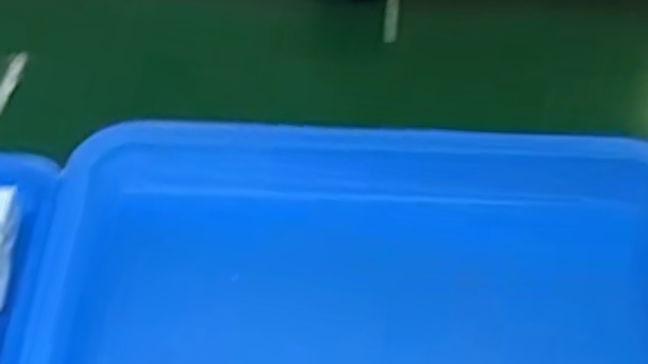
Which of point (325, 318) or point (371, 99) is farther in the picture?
point (371, 99)

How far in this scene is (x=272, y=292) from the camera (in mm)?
516

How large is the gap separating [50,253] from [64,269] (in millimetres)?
13

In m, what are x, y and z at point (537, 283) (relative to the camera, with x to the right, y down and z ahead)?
(0.103, 0.049, 0.505)

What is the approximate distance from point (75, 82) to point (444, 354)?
0.54m

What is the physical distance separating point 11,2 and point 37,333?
0.52m

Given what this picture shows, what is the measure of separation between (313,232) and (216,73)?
433mm

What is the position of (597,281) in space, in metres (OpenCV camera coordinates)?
(0.129, 0.047, 0.499)

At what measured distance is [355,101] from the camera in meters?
0.87

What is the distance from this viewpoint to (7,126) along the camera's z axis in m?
0.92

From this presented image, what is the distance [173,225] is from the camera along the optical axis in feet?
1.69

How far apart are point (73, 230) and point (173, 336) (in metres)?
0.07

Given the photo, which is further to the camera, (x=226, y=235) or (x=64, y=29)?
(x=64, y=29)

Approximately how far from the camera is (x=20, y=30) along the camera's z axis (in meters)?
0.92

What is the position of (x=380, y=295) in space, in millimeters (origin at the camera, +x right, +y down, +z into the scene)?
(28, 57, 515)

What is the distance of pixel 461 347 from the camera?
50.2 cm

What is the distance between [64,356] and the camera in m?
0.48

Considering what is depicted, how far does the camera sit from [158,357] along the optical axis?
0.49 meters

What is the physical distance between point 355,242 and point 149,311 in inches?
4.32

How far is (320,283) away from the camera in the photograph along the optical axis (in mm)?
518

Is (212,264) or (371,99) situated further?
(371,99)
